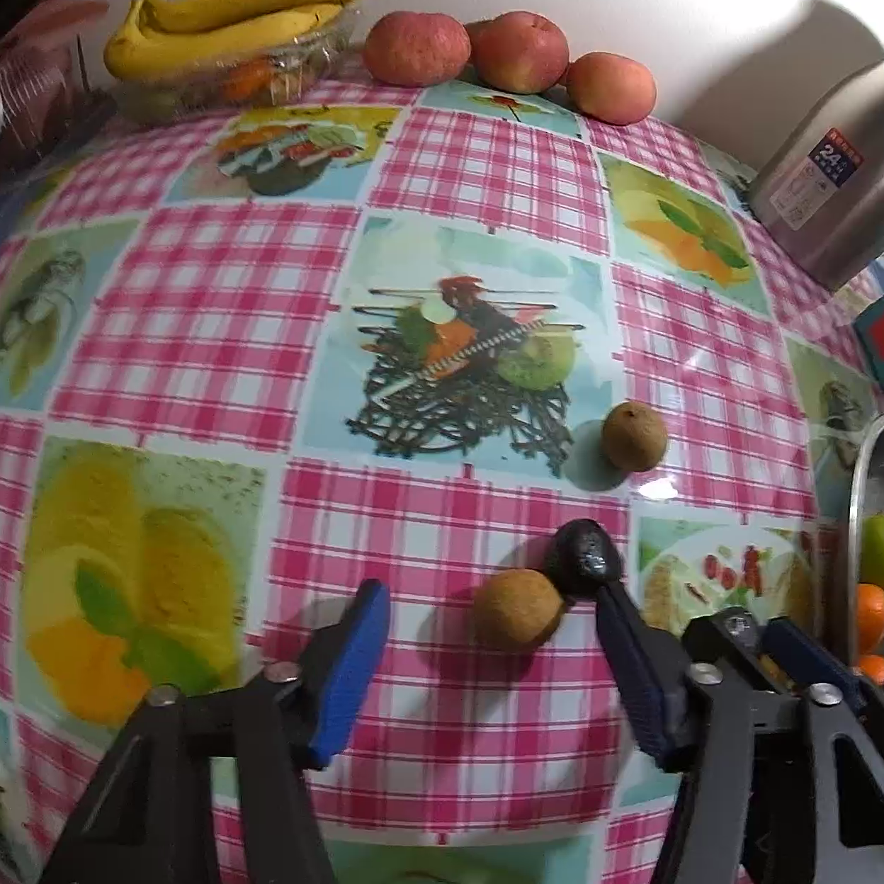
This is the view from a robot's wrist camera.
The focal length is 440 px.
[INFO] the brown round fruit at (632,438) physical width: 24 millimeters
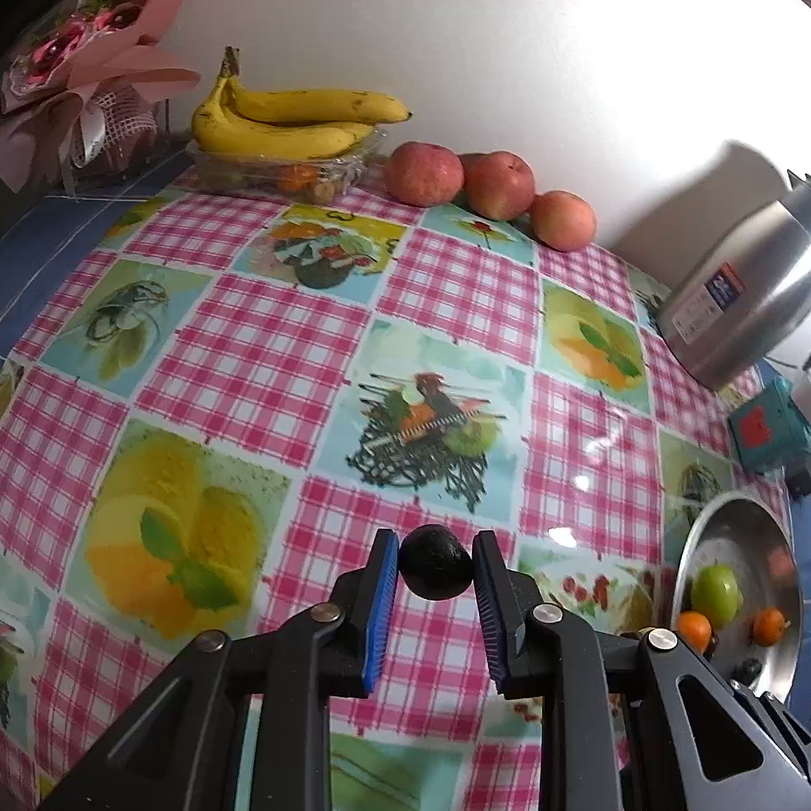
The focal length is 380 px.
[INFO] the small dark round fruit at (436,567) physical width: 21 millimeters
